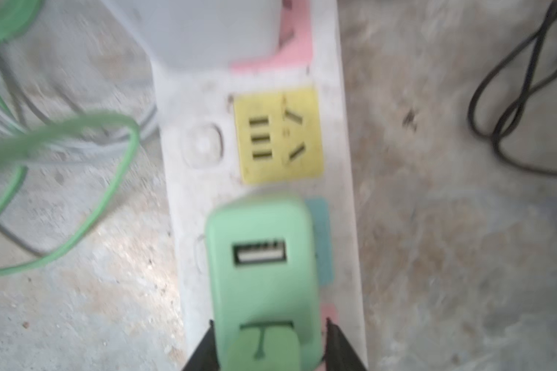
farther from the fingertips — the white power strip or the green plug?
the white power strip
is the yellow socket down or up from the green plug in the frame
up
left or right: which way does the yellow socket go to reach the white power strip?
left
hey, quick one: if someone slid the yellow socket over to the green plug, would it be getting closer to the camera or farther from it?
closer
